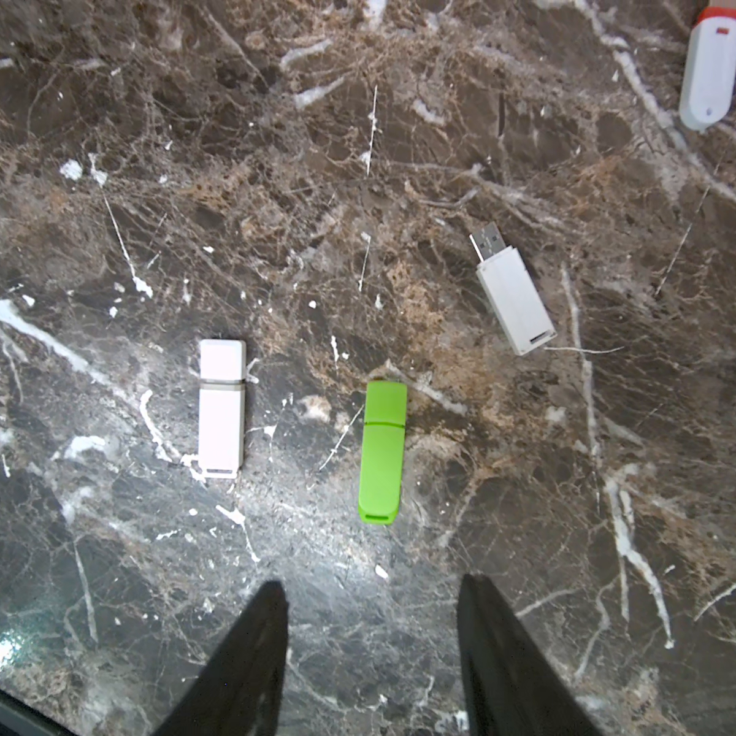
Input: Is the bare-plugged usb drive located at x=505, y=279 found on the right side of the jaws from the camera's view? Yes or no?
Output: Yes
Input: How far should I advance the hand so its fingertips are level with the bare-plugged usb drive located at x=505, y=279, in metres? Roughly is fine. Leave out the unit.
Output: 0.11
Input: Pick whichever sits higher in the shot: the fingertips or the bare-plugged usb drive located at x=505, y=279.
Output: The bare-plugged usb drive located at x=505, y=279
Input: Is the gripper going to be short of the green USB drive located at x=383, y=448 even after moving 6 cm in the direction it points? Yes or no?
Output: Yes
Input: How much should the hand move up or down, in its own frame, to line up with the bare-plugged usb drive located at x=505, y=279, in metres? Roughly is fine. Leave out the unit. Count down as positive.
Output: -0.04
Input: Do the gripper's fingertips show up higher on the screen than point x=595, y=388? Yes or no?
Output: No
